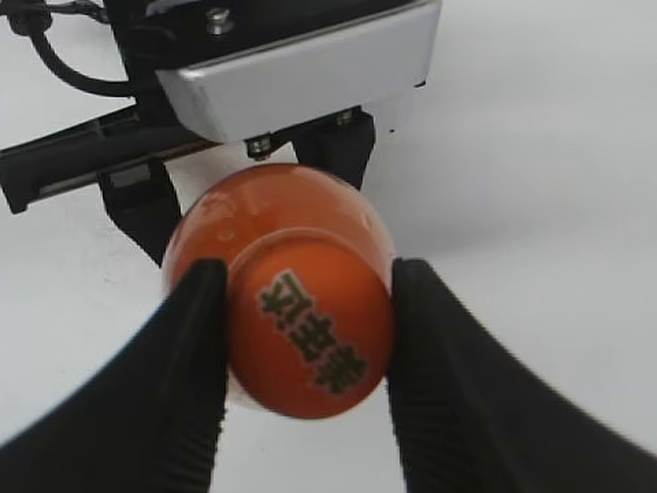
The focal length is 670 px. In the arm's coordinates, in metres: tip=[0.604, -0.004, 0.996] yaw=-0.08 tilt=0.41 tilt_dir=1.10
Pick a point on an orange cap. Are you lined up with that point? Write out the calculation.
Orange cap: pixel (312, 329)
Going straight down, the gripper lands at: (311, 313)
Offset right in the picture ≈ -0.001 m
Offset up in the picture ≈ 0.001 m
Picture right, in the arm's axes = (cos(yaw), sin(yaw)) = (cos(-0.08), sin(-0.08)) = (0.997, -0.080)
Picture up, in the arm's axes = (-sin(yaw), cos(yaw)) = (0.080, 0.997)
Move = offset right × picture right + offset up × picture up = -0.001 × (0.997, -0.080) + 0.001 × (0.080, 0.997) = (-0.001, 0.001) m
Target = tip + move = (0.604, -0.004) + (-0.001, 0.001) = (0.603, -0.003) m
Length of the move = √((-0.001)² + 0.001²) = 0.001 m
Lined up (within 0.02 m)? 0.001 < 0.02, so yes
